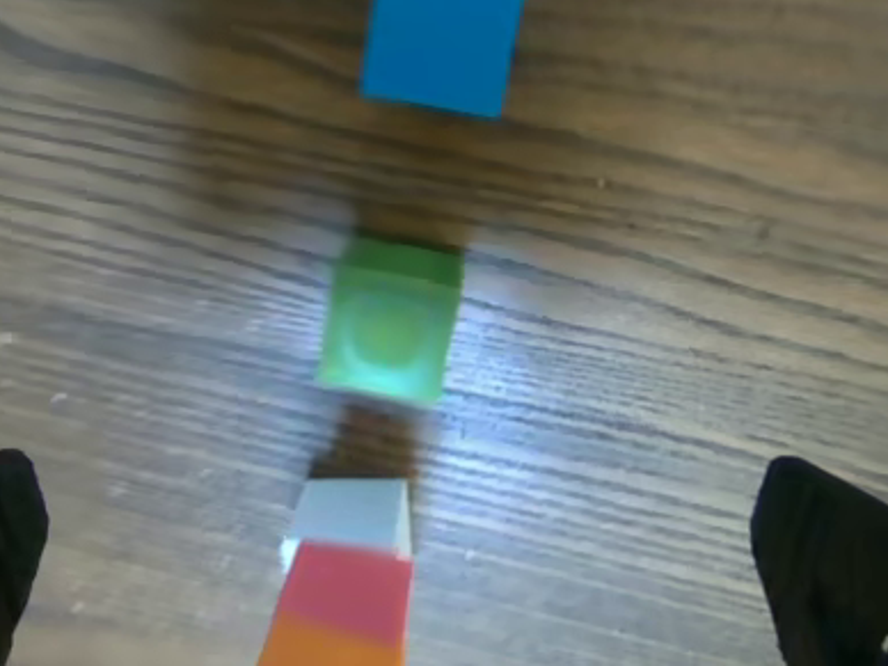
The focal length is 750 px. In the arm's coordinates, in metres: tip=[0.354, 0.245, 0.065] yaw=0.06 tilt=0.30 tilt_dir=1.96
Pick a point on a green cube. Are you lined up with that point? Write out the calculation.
Green cube: pixel (399, 280)
Where the gripper would land: (422, 363)
Offset right in the picture ≈ -0.005 m
Offset up in the picture ≈ 0.016 m
Picture right, in the arm's axes = (cos(yaw), sin(yaw)) = (cos(0.06), sin(0.06)) = (0.998, 0.060)
Picture up, in the arm's axes = (-sin(yaw), cos(yaw)) = (-0.060, 0.998)
Move = offset right × picture right + offset up × picture up = -0.005 × (0.998, 0.060) + 0.016 × (-0.060, 0.998) = (-0.006, 0.016) m
Goal = tip + move = (0.354, 0.245) + (-0.006, 0.016) = (0.348, 0.261) m
Length of the move = √((-0.006)² + 0.016²) = 0.017 m
Lined up (within 0.02 m)? 0.017 < 0.02, so yes
